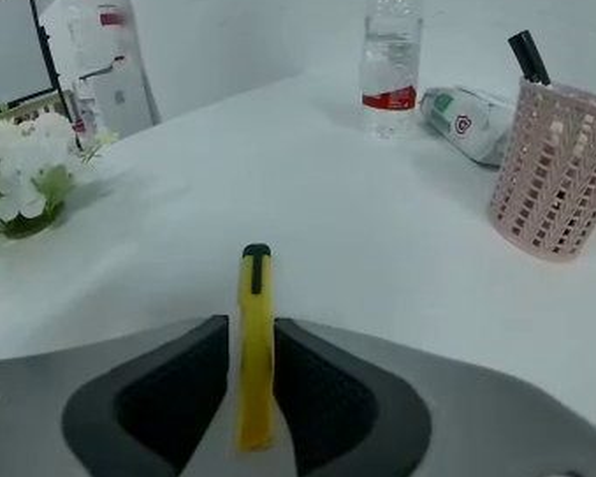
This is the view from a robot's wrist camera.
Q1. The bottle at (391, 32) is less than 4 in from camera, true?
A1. Nope

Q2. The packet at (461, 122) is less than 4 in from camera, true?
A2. Nope

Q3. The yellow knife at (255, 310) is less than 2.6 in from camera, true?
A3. Nope

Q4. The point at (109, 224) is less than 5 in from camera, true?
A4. Nope

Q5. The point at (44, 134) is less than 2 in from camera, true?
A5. Nope

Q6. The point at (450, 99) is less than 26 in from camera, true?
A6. Yep

